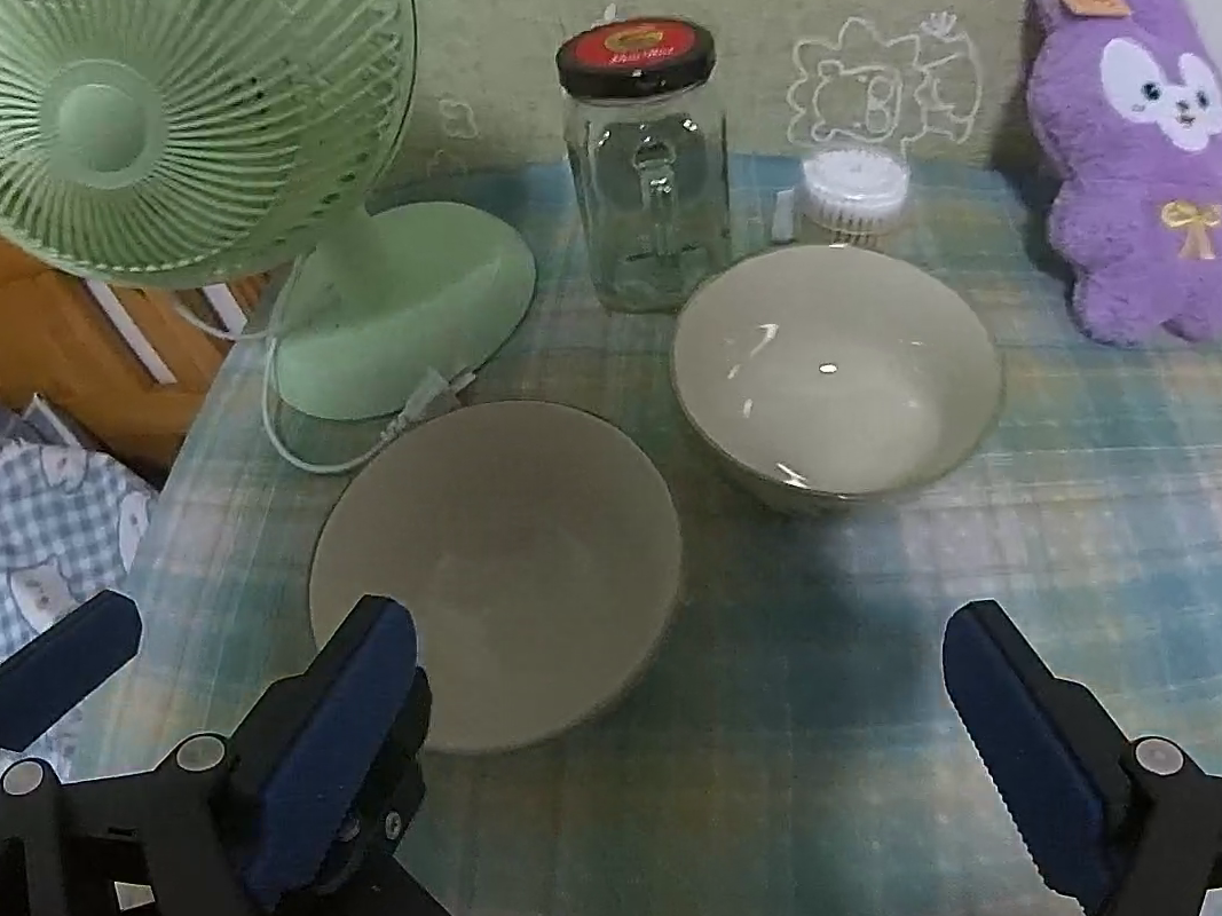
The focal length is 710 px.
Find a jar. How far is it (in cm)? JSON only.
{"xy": [647, 126], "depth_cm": 28.5}
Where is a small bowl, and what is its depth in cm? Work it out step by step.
Position in the image: (838, 374)
Edge pixels: (808, 247), (865, 499)
Apparent span = sqrt((865 - 808)**2 + (499 - 247)**2) = 258 px
Actual span ~ 10.9 cm
Distance from the camera = focal length * actual span / apparent span = 710 * 10.9 / 258 = 30.0 cm
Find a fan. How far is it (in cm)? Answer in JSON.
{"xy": [170, 7], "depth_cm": 13.9}
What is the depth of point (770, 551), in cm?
28.3
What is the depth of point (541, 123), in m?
0.431
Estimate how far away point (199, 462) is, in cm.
33.3
